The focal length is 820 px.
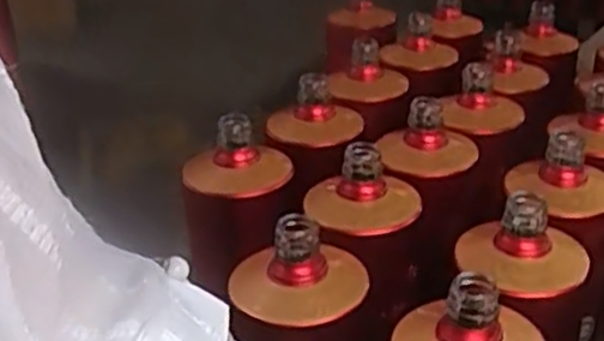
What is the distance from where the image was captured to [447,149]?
0.608m

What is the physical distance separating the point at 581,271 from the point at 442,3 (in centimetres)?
50.8

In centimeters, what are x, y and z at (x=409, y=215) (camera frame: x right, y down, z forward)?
(7.2, 3.0, 54.0)

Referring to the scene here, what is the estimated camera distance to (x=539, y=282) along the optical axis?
0.458 m

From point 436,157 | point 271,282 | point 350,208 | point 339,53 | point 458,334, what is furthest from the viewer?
point 339,53

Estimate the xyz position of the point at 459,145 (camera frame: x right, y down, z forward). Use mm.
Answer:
(120, -19, 616)

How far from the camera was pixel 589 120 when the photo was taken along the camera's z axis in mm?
619

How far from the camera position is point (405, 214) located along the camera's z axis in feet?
1.764

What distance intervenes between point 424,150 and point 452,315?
223mm

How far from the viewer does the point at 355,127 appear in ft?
2.188

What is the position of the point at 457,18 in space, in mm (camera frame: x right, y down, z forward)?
(171, -167, 892)

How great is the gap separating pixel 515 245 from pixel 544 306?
0.041 meters

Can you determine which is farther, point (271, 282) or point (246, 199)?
point (246, 199)

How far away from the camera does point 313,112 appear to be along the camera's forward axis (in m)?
0.661

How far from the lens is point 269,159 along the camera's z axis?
61.4 centimetres

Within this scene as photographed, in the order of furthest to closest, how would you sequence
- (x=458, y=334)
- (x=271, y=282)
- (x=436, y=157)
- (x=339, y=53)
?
(x=339, y=53)
(x=436, y=157)
(x=271, y=282)
(x=458, y=334)

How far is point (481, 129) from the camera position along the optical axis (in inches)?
25.67

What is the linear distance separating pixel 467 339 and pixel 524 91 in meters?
0.391

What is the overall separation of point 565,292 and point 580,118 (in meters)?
0.213

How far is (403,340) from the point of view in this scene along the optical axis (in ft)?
1.369

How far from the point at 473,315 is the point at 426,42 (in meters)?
0.446

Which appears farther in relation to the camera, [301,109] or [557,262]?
[301,109]

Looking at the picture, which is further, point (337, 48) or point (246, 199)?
point (337, 48)
